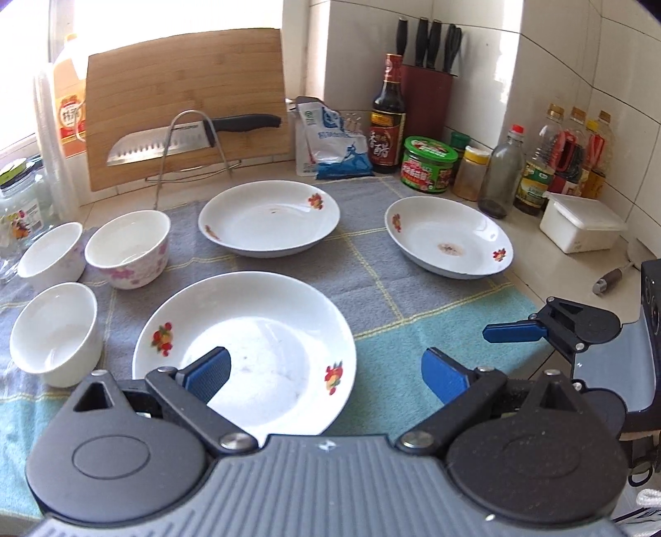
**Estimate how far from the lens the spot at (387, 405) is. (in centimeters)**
23.6 cm

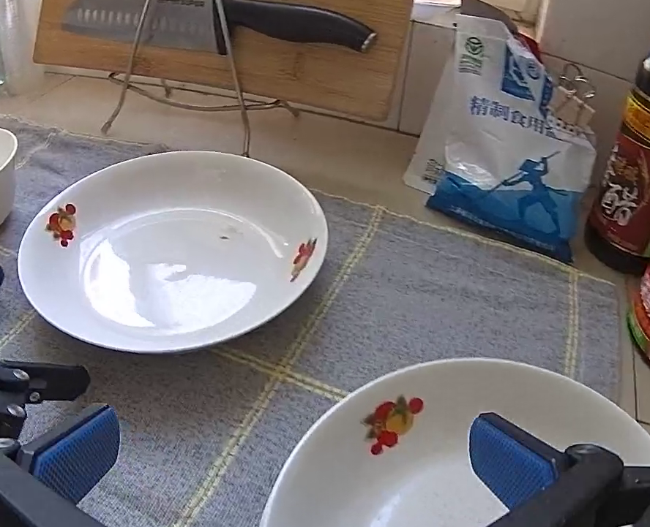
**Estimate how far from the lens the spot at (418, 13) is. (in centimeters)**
41.8 cm

